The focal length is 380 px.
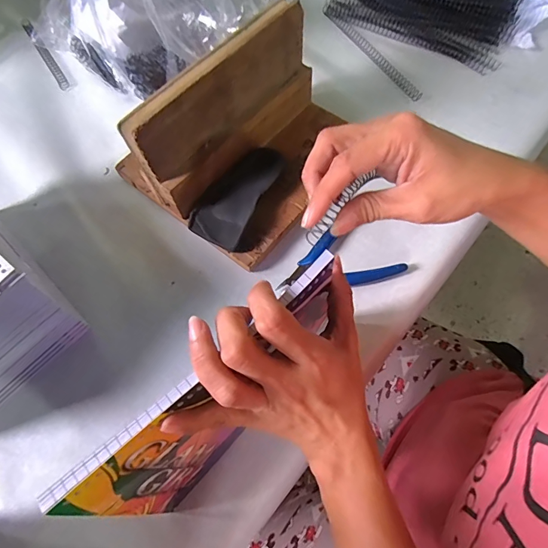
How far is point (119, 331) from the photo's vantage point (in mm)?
367

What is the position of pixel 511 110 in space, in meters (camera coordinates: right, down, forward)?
(0.280, -0.193, 0.446)

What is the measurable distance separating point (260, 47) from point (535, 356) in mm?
1188

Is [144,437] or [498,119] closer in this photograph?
[144,437]

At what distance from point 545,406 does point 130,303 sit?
345 millimetres

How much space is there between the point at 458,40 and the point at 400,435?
49.5 cm

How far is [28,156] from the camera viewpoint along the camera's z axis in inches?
17.94

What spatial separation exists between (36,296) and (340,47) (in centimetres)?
47.0

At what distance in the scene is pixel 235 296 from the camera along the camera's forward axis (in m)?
0.376

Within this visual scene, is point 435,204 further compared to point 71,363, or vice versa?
point 71,363

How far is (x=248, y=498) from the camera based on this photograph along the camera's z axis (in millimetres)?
306

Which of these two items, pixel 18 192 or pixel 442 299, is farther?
pixel 442 299

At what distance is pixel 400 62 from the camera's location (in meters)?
0.487

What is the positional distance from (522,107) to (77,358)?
55.9 centimetres

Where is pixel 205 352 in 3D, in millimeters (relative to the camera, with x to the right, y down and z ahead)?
(-36, 41, 201)

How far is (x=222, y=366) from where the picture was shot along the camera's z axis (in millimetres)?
200

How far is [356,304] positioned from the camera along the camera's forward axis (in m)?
0.363

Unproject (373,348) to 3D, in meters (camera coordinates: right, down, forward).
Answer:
(0.092, 0.068, 0.352)

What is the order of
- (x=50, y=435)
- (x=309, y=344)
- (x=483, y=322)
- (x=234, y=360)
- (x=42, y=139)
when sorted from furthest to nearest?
1. (x=483, y=322)
2. (x=42, y=139)
3. (x=50, y=435)
4. (x=309, y=344)
5. (x=234, y=360)

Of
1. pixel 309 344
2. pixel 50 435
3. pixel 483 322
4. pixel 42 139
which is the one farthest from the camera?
pixel 483 322

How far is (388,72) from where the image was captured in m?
0.475

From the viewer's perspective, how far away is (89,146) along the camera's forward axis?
1.502 feet

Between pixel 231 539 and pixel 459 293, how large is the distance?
1076mm
